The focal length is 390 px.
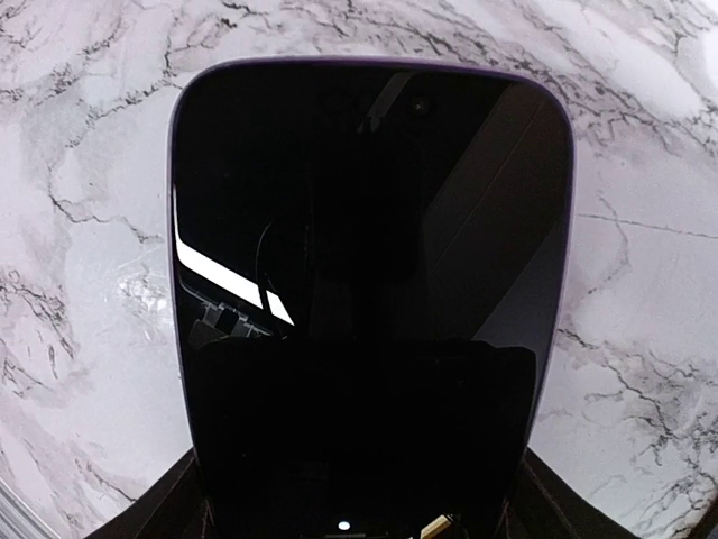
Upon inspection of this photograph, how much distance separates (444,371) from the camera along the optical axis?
0.212ft

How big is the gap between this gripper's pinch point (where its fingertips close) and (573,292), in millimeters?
78

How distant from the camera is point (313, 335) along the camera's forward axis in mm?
64

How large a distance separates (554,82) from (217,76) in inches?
3.76

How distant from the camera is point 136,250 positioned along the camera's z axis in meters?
0.108

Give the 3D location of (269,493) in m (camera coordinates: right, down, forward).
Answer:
(-0.016, 0.046, 0.069)

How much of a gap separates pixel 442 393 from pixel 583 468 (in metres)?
0.085

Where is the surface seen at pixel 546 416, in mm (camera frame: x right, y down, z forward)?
(60, 45, 101)

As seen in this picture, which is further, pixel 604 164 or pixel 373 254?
pixel 604 164

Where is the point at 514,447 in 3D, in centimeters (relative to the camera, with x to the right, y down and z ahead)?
(3.3, 3.6, 6.7)

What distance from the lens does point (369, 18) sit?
0.325ft

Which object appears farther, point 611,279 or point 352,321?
point 611,279

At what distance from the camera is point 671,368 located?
0.097m

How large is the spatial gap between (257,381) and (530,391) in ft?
0.167

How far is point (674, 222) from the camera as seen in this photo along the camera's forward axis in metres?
0.095

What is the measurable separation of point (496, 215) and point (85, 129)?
0.131m

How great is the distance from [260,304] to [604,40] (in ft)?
0.432

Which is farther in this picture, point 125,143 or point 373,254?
point 125,143

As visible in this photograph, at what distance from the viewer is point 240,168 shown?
59mm

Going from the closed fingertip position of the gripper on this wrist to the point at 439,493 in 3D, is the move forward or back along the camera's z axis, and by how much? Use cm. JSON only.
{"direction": "back", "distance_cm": 2.5}

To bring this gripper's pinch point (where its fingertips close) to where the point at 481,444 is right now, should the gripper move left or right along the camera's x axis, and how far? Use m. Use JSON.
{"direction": "right", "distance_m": 0.024}

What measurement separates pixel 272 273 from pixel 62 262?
0.330 feet

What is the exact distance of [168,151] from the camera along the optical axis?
10.5 cm

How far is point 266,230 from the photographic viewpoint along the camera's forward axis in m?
0.061

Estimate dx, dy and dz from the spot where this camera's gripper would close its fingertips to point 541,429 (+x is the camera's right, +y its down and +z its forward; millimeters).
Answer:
(57, -2, 8)
